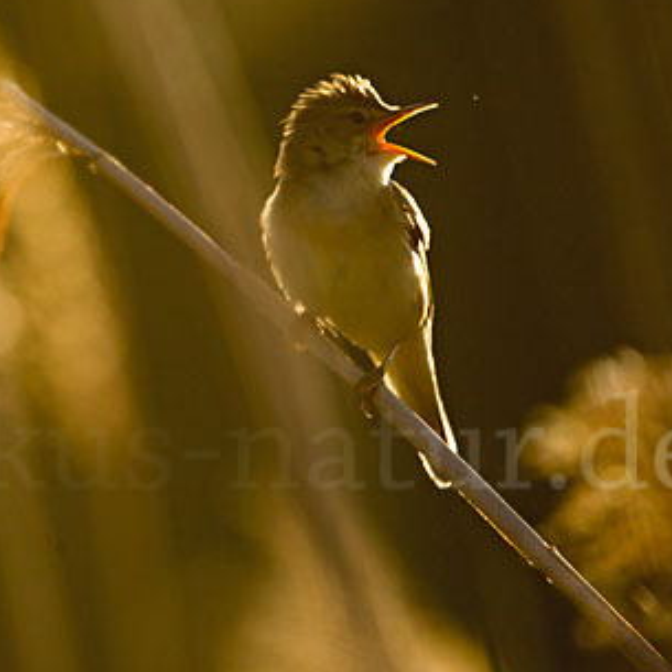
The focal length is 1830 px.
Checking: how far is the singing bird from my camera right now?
The singing bird sits about 0.481 metres away.
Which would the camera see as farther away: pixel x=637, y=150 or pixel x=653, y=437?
Pixel x=637, y=150, I'd say.
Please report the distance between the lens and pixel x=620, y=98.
Its depth is about 0.473 metres.
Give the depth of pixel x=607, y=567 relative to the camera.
Its depth is about 0.366 metres.
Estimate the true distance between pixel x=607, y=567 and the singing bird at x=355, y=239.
Estimated: 0.139 metres.
